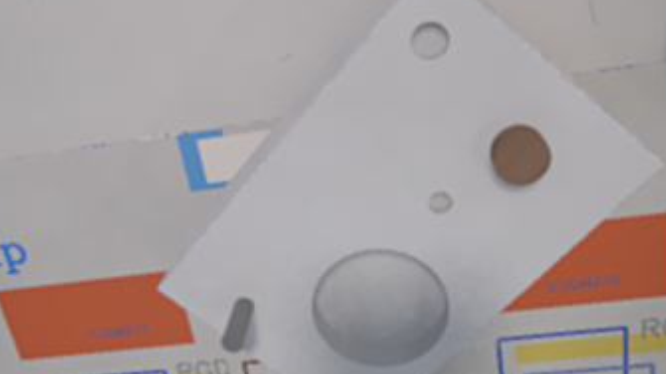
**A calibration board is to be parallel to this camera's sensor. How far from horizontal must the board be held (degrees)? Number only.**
23

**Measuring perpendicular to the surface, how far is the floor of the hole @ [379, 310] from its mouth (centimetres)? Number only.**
1.0

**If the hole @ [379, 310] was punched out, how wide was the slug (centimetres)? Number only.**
3.9

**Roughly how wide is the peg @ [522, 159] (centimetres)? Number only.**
1.4

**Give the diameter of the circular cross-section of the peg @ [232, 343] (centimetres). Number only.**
0.6

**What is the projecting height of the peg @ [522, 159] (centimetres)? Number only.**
0.6

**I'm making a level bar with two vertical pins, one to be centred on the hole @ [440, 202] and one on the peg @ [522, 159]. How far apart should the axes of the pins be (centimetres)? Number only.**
2.3

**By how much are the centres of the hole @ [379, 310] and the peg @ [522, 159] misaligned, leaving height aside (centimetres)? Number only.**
5.8

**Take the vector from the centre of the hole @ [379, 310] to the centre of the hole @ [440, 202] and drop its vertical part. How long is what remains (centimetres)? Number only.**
3.6

